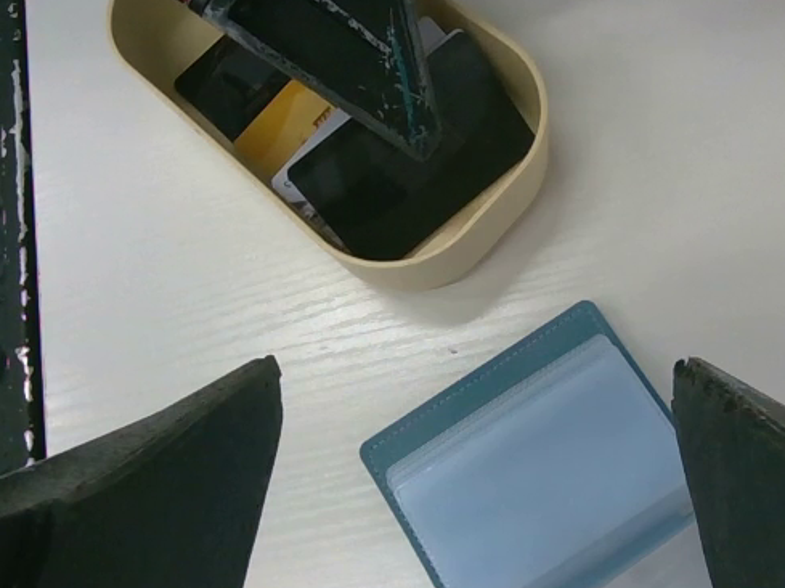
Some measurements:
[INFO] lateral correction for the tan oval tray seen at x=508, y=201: right
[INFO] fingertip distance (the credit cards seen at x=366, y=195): 14.4 cm
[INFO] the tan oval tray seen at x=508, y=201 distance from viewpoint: 25.0 cm
